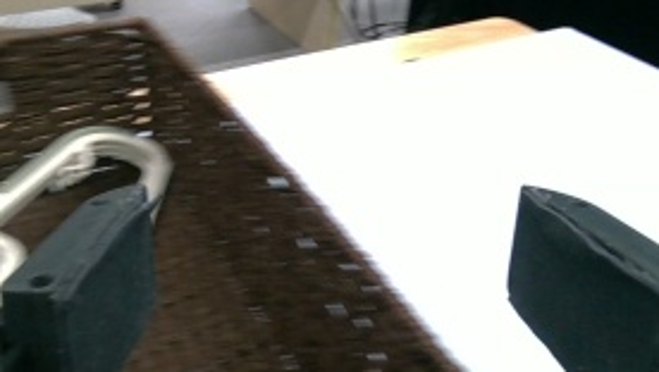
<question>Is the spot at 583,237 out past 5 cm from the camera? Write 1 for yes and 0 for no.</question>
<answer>1</answer>
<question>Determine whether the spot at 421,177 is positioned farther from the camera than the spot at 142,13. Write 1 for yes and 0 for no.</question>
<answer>0</answer>
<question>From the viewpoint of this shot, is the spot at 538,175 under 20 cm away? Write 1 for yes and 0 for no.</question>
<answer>0</answer>
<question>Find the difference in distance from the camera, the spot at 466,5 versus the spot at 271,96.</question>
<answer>around 108.1 cm</answer>
